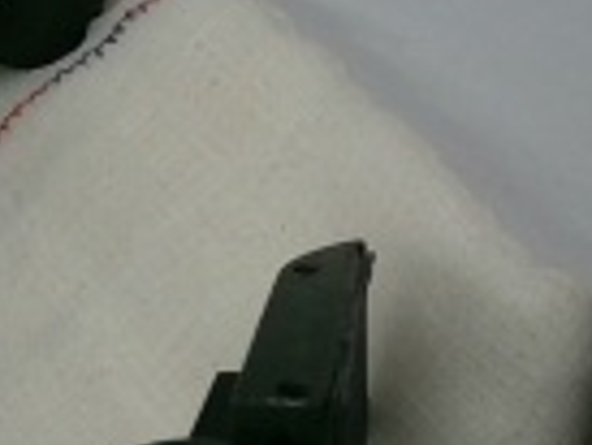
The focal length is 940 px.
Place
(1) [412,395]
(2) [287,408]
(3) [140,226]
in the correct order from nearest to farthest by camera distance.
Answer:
(2) [287,408] → (1) [412,395] → (3) [140,226]

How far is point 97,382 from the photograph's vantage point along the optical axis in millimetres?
104

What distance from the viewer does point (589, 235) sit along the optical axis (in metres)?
0.122

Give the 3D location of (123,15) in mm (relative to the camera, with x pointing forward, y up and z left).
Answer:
(159, 34, 27)

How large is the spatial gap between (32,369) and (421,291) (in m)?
0.045

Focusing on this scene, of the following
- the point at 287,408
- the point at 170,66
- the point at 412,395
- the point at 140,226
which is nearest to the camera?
the point at 287,408

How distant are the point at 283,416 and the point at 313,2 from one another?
110 mm

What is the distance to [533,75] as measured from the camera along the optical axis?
0.140 meters

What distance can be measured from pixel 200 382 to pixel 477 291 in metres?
0.030

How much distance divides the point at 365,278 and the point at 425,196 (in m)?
0.014

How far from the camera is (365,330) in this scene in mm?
91

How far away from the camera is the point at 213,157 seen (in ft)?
0.402

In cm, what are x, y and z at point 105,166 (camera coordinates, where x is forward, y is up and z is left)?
(13.3, 0.8, 2.5)

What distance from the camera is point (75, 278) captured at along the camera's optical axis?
116 millimetres

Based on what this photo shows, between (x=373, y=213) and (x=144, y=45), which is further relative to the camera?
(x=144, y=45)

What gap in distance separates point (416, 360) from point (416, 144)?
2.9 cm

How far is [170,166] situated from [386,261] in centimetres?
3.9

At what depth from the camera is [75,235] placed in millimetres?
121

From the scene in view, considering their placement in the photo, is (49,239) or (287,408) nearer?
(287,408)

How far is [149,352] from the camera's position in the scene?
104mm

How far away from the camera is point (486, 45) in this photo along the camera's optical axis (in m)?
0.146

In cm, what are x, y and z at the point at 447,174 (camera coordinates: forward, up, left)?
(10.5, 0.5, -1.7)
